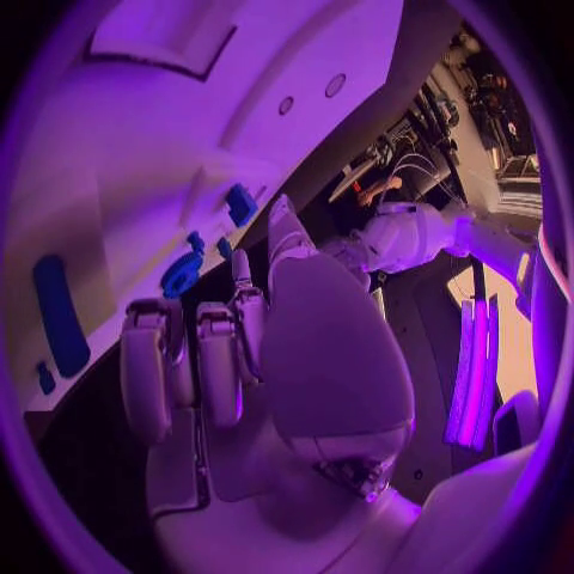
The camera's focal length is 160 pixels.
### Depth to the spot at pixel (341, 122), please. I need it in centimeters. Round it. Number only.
16

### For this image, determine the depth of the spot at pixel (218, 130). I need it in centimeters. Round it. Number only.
7

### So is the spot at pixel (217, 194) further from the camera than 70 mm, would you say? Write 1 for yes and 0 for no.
1

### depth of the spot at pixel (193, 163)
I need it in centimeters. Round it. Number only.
8

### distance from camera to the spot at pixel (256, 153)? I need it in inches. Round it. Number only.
4

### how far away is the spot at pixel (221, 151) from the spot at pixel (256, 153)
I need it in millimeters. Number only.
34

